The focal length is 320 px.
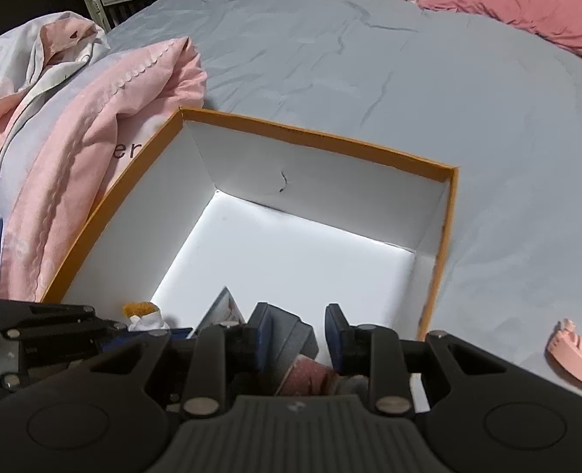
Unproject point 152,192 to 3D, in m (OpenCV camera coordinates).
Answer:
(-0.117, -0.037, 0.259)

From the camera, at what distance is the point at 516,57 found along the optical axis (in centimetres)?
47.2

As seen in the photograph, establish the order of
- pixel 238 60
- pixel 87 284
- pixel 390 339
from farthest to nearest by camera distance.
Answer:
pixel 238 60
pixel 87 284
pixel 390 339

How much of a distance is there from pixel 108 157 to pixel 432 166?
0.285 metres

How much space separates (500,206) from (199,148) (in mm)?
313

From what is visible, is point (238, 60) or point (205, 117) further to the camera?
point (238, 60)

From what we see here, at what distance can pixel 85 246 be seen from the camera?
0.202 meters

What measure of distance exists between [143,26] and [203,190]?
753mm

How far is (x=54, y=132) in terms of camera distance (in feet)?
0.758

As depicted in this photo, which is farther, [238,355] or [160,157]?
[160,157]

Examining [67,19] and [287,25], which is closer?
[67,19]

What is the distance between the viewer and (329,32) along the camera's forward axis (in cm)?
54.1

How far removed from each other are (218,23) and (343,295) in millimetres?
683

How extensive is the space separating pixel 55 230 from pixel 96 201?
0.181 ft

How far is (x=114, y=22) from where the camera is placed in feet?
3.817

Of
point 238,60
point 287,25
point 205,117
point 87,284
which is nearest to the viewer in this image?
point 87,284

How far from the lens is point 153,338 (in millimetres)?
87

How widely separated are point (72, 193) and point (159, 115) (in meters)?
0.135

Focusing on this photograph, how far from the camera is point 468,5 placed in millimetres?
585

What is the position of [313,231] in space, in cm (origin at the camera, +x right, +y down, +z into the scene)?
(2.1, -0.5, 30.8)

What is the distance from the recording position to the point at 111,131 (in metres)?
0.273

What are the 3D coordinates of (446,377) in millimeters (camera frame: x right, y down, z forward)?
(35, 32, 63)

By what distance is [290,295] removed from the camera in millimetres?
278
